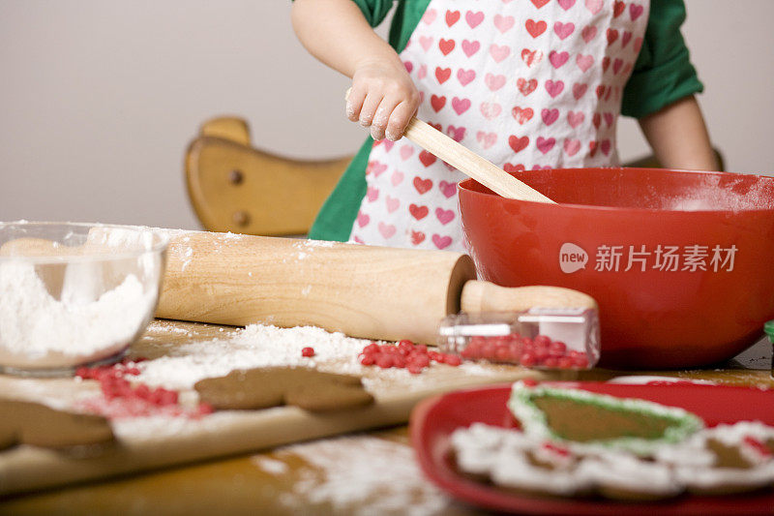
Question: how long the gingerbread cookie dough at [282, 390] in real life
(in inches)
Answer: approximately 4.2 in

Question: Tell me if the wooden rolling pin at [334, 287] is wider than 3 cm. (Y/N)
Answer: Y

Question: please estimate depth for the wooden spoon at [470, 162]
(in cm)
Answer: approximately 92.7 cm

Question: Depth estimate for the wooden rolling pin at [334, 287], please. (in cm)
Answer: approximately 91.9 cm

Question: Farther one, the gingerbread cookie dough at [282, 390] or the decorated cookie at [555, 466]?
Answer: the gingerbread cookie dough

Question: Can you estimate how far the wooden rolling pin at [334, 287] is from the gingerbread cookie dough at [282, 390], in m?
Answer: approximately 0.176 m

